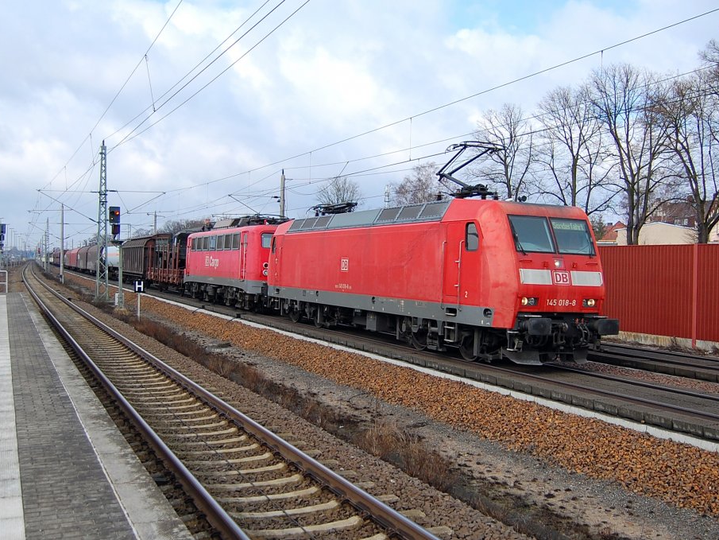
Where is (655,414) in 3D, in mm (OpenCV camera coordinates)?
(3708, 1809, 7726)

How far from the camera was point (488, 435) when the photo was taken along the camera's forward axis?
8.05 meters

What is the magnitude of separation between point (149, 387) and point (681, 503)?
26.1 feet

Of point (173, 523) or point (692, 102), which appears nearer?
point (173, 523)

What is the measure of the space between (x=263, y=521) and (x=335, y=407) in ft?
16.1

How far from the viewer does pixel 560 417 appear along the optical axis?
845 centimetres

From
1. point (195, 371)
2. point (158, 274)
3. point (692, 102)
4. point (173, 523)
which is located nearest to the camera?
point (173, 523)

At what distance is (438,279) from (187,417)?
5991 mm

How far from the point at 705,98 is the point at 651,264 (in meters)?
15.0

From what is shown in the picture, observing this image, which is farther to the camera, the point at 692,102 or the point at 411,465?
the point at 692,102

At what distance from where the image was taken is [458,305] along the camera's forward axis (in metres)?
12.0

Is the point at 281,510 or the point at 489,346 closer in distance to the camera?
the point at 281,510

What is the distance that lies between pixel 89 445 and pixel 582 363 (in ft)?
28.9

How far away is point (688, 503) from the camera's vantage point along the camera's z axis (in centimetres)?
577

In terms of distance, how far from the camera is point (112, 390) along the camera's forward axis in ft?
30.6

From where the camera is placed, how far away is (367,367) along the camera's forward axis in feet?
40.6

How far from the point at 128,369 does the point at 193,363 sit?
1326 millimetres

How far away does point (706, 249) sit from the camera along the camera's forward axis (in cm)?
1536

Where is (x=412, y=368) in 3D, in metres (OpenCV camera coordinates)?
(1.03, 1.91, 11.99)

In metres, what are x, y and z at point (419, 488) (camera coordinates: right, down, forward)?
(0.54, 1.99, 5.63)

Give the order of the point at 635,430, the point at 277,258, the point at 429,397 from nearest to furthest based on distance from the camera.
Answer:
the point at 635,430 < the point at 429,397 < the point at 277,258

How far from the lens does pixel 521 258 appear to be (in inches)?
433

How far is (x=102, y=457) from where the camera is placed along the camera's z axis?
20.6 feet
